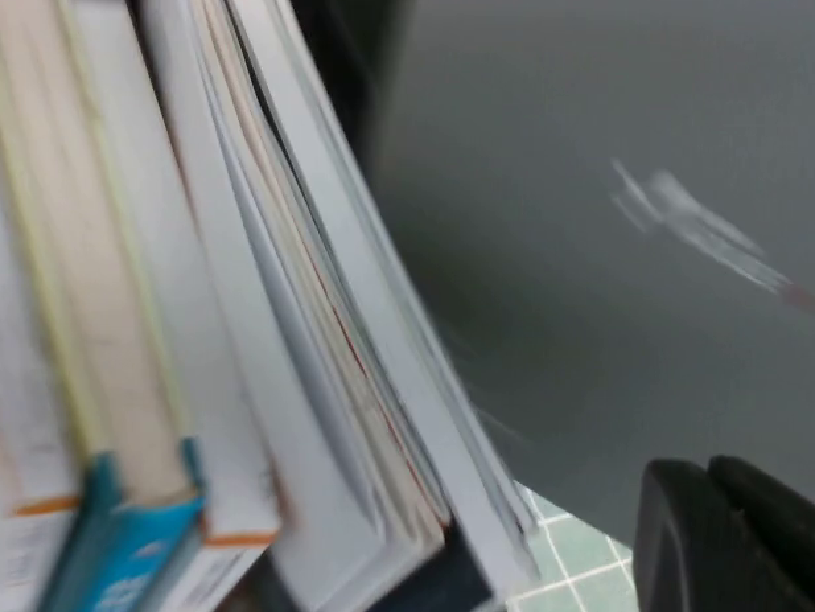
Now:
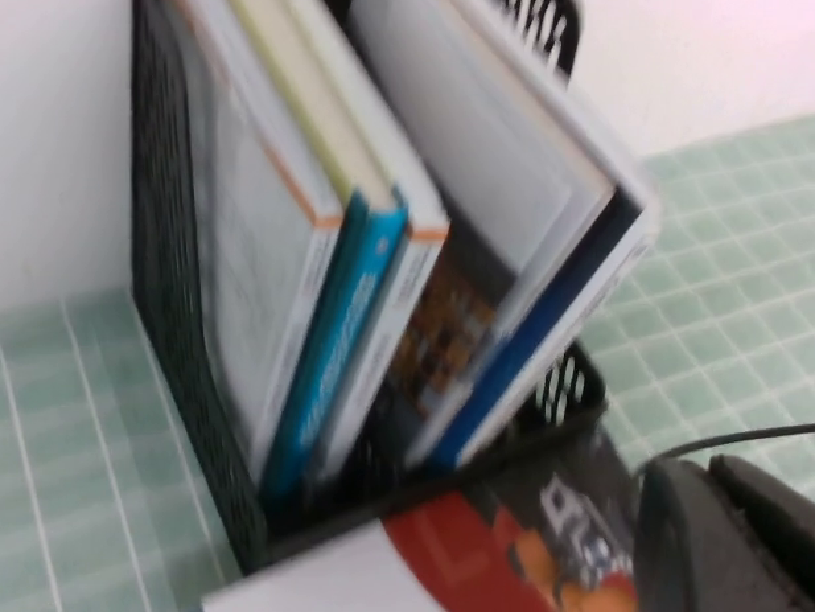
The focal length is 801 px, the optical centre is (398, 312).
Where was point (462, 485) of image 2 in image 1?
out of view
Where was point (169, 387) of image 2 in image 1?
out of view
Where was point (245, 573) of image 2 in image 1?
out of view
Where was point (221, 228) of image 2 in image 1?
out of view
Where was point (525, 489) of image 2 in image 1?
out of view
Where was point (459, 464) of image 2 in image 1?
out of view
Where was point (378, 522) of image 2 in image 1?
out of view
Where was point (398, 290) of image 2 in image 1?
[180, 598]
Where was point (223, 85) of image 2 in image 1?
out of view
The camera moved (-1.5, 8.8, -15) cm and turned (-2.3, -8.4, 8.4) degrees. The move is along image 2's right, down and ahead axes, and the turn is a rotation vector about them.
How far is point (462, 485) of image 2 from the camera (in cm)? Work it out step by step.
Same point in image 1: out of view, so can't triangulate
Depth by eye ≈ 53.0 cm
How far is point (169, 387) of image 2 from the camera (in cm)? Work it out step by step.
Same point in image 1: out of view, so can't triangulate
Depth by eye ≈ 60.4 cm
